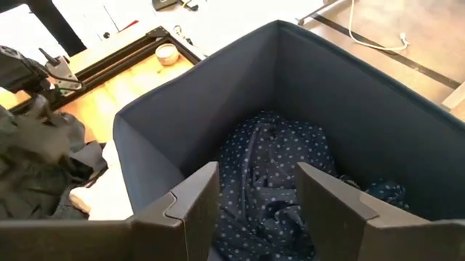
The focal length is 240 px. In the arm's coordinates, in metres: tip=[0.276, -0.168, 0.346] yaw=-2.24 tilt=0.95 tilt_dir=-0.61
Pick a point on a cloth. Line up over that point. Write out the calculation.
Cloth: at (260, 234)
Going straight down, the gripper lands at: (259, 243)
Error right in the image: about 0.001 m
Error up in the image: about 0.010 m
Image right, in the arm's axes = (cos(yaw), sin(yaw)) = (cos(-2.24), sin(-2.24)) = (-0.620, -0.784)
Image up, in the arm's axes = (-sin(yaw), cos(yaw)) = (0.784, -0.620)
Move = error right * image right + error up * image up = 0.001 * (-0.620, -0.784) + 0.010 * (0.784, -0.620) = (0.007, -0.007) m
Goal = tip + move = (0.276, -0.168) + (0.007, -0.007) = (0.283, -0.175) m
Distance to move = sqrt(0.007^2 + (-0.007)^2) = 0.010 m
Lined up before the move (within 0.02 m)? 0.010 < 0.02, so yes
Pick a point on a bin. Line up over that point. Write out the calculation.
Bin: at (281, 71)
Going straight down, the gripper lands at: (259, 243)
Error right in the image: about 0.048 m
Error up in the image: about 0.243 m
Image right, in the arm's axes = (cos(yaw), sin(yaw)) = (cos(-2.24), sin(-2.24)) = (-0.620, -0.784)
Image up, in the arm's axes = (-sin(yaw), cos(yaw)) = (0.784, -0.620)
Move = error right * image right + error up * image up = 0.048 * (-0.620, -0.784) + 0.243 * (0.784, -0.620) = (0.161, -0.188) m
Goal = tip + move = (0.276, -0.168) + (0.161, -0.188) = (0.437, -0.356) m
Distance to move = sqrt(0.161^2 + (-0.188)^2) = 0.248 m
Lined up before the move (within 0.02 m)? 0.248 >= 0.02, so no
